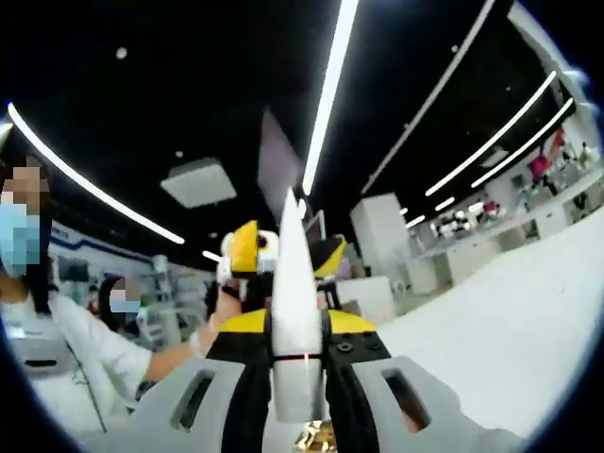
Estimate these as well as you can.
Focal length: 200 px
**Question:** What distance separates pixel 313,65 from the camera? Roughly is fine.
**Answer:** 63 in

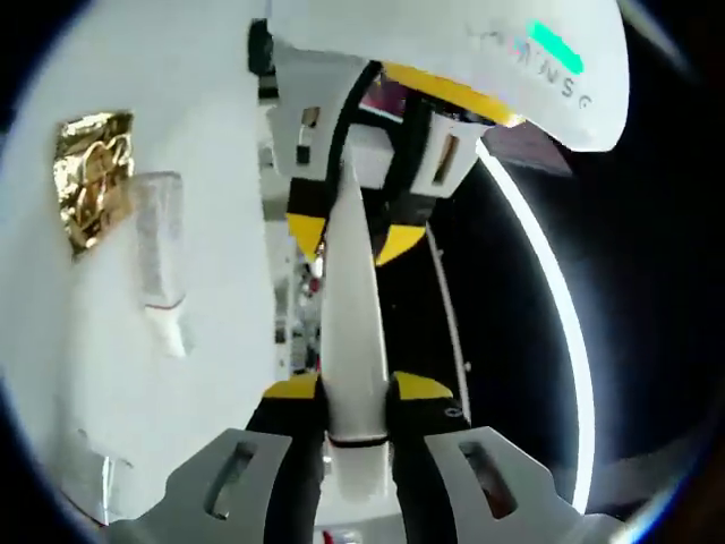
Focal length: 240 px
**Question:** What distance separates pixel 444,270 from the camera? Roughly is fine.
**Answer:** 123 in

